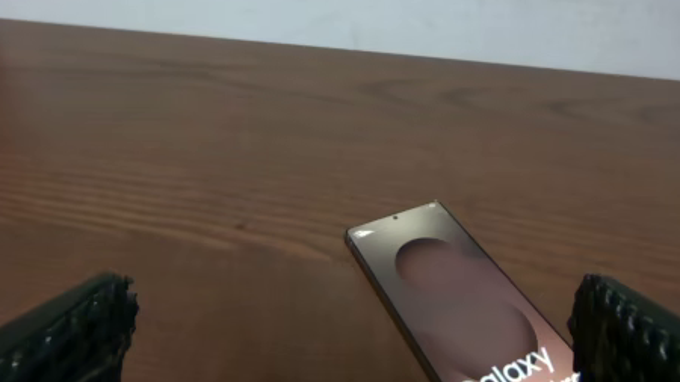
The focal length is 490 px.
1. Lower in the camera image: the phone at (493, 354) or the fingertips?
the phone at (493, 354)
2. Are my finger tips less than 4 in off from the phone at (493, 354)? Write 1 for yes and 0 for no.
0
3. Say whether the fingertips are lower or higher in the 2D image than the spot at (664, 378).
higher
